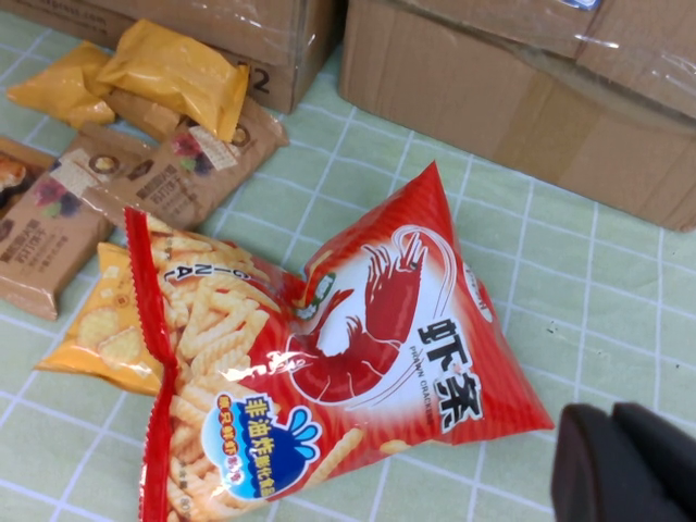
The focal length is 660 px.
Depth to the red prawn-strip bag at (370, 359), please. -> Close to 30.9 cm.
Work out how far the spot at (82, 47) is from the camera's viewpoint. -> I'd say 45.9 cm.
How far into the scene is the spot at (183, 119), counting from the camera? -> 44.6 cm.
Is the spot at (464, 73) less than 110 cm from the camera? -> yes
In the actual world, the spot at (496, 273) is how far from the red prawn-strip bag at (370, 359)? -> Roughly 16.9 cm.
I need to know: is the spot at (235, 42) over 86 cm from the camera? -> no
